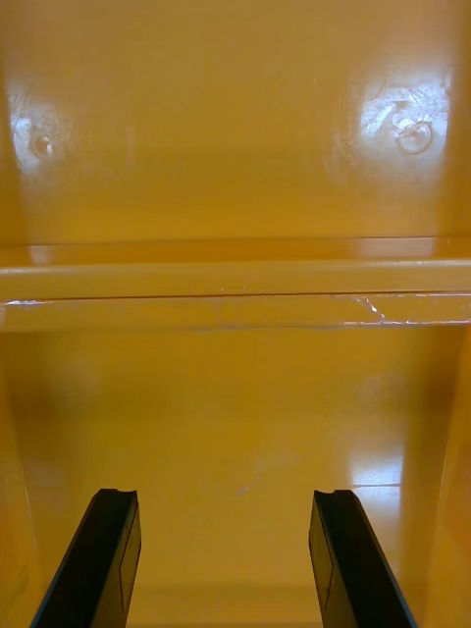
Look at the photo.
Pixel (295, 26) has a depth from the camera of 8.0 inches.
Measured in 3D, the distance from pixel (220, 529) to pixel (286, 577) is 2.7 inches.
Of pixel (244, 98) and pixel (220, 529), the camera is farther from pixel (220, 529).
From the viewpoint of this photo, pixel (314, 47) is 8.1 inches away.
Of the pair pixel (287, 58) and pixel (286, 577), the one farther out is pixel (286, 577).
The z-distance from the camera to pixel (339, 404) is 10.3 inches.
